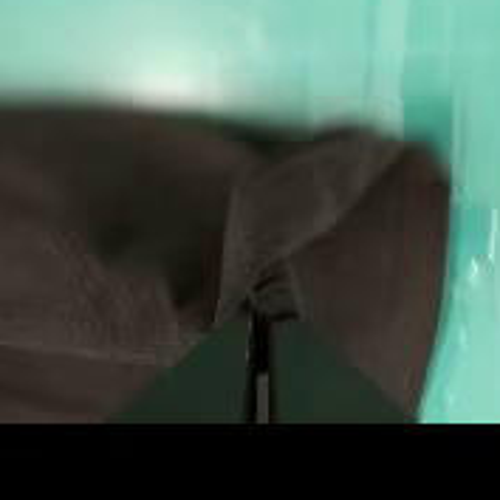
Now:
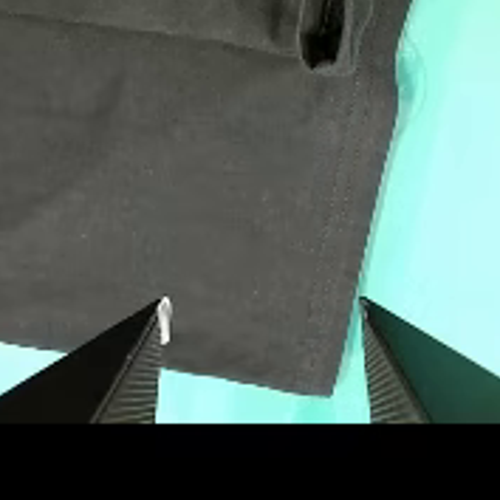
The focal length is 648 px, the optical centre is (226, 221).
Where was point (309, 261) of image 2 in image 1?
out of view
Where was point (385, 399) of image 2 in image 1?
on the gripper
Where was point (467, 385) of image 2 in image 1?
on the gripper
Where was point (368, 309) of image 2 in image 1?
on the gripper
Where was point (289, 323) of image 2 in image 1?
out of view
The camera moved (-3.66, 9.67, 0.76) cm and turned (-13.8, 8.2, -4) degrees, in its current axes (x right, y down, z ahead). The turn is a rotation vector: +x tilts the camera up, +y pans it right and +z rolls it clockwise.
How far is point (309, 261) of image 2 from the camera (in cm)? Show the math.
Match in image 1: out of view, so can't triangulate
Depth by eye ≈ 34.7 cm
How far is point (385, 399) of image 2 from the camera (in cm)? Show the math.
Match in image 1: it moves with the camera, so can't triangulate
Depth by eye ≈ 14.3 cm
